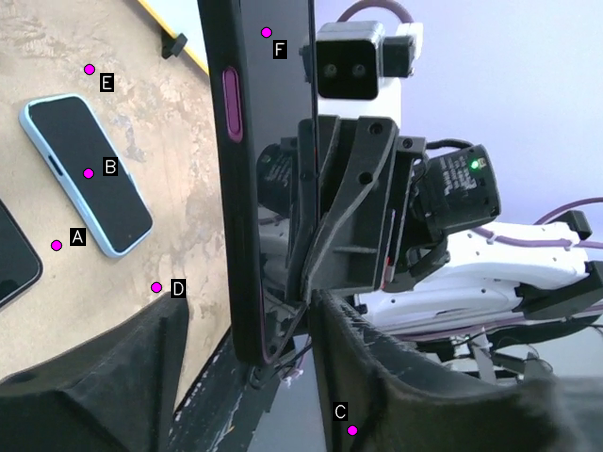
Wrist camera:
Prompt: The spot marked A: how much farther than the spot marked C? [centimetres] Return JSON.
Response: {"estimate_cm": 24}

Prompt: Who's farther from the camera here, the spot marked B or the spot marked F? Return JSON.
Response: {"estimate": "spot marked B"}

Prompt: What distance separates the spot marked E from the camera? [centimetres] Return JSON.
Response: {"estimate_cm": 41}

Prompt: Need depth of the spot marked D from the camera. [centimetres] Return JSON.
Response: {"estimate_cm": 42}

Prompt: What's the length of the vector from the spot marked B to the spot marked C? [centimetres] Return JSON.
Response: {"estimate_cm": 36}

